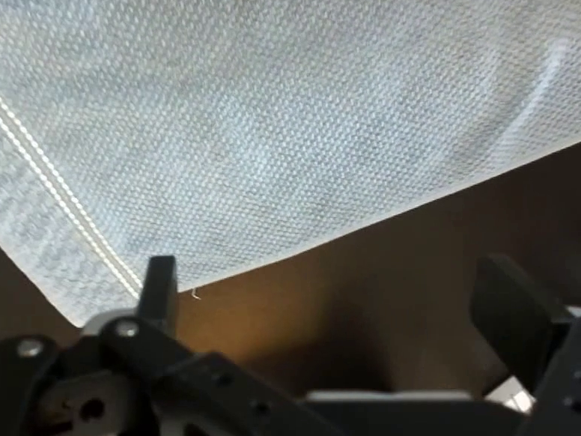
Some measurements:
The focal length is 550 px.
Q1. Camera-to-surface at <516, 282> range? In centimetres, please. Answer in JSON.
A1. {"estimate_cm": 14.9}

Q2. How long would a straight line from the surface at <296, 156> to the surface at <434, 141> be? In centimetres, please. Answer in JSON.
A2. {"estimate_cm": 9.1}

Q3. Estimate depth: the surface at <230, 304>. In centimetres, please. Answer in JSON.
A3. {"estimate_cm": 42.8}

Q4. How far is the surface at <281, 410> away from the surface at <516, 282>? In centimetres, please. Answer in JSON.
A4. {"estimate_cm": 8.7}

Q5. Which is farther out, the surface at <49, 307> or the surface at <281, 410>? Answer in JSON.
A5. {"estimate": "surface at <49, 307>"}

